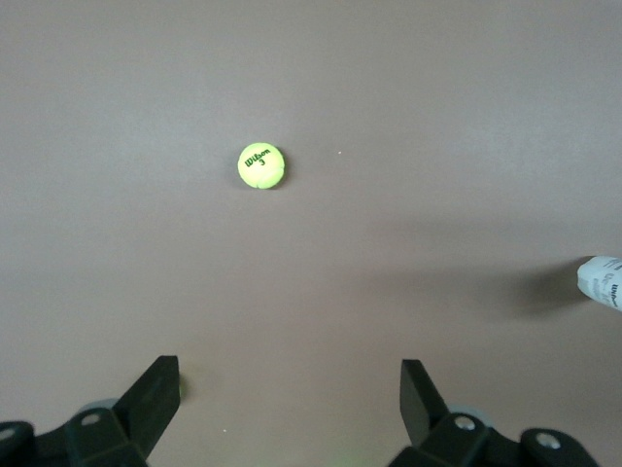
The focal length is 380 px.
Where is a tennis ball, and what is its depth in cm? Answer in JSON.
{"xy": [262, 162], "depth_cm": 54.0}
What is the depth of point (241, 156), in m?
0.556
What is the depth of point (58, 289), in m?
0.638
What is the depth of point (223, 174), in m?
0.603
